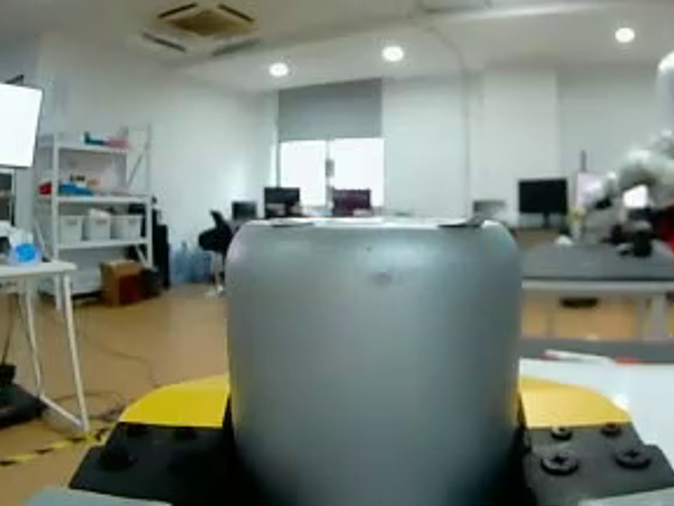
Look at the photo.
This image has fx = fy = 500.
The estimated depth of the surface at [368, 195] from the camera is 541.8 cm.
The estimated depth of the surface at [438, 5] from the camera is 367.7 cm.
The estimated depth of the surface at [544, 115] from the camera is 449.1 cm.
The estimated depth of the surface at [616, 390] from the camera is 55.7 cm.
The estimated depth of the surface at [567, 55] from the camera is 429.0 cm.
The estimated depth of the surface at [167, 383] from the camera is 257.9 cm.
